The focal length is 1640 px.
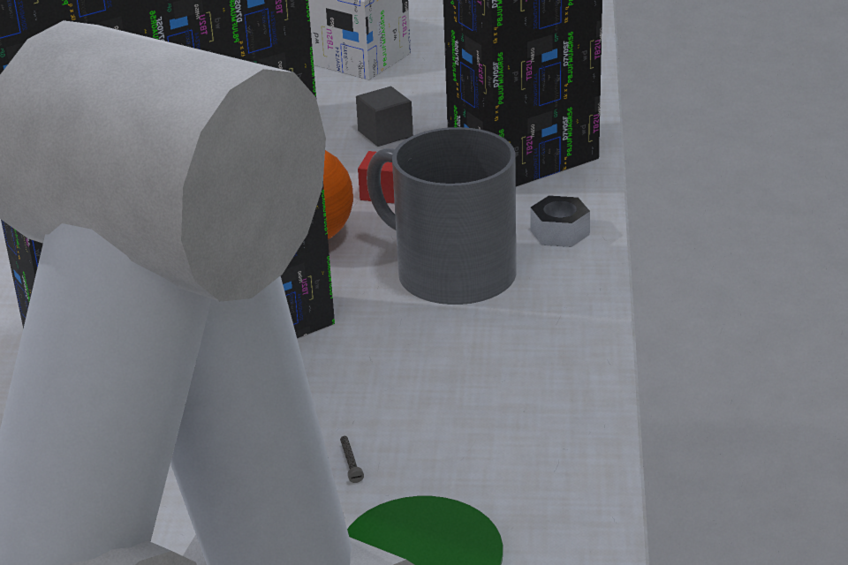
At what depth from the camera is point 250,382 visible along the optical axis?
22.33 inches

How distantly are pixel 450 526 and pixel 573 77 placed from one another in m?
0.45

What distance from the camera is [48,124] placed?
506mm

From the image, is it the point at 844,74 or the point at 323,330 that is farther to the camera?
the point at 844,74

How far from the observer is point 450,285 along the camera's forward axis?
3.718 ft

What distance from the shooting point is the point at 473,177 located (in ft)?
3.86

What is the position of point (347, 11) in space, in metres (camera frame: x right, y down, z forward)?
(-0.067, -0.236, 1.428)

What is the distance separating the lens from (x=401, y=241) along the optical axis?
3.747 ft

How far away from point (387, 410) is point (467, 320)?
11.3 cm

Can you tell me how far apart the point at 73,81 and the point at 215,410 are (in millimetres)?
128

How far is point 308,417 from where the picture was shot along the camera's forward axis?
60.4 cm

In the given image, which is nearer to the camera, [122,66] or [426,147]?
[122,66]

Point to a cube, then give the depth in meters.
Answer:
[384,116], 1.332 meters

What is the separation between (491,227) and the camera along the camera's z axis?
3.663ft

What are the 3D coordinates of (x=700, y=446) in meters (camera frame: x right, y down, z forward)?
(0.409, 0.242, 2.423)

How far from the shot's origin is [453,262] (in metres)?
1.12

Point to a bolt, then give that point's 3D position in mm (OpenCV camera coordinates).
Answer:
(354, 470), at (-41, 112, 977)

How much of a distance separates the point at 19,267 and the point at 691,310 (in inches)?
73.21

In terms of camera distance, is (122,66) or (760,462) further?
(760,462)
